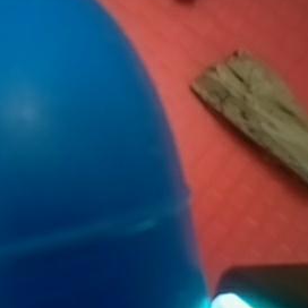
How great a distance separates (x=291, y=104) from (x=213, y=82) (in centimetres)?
2.8

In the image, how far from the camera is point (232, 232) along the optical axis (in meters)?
0.142

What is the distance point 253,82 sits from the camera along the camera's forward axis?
13.6 centimetres

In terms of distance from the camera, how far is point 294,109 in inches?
5.41

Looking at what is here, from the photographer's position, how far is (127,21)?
0.139m

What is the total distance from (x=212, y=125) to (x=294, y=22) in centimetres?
5.1

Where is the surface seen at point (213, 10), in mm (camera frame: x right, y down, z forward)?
(22, -52, 146)

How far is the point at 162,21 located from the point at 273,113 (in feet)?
0.168

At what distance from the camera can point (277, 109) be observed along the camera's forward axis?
13.6cm

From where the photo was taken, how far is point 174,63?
142 millimetres

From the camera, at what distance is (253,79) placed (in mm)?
136

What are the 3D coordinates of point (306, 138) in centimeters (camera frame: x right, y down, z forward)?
(5.2, -0.5, 13.8)

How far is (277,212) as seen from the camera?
14.6 centimetres
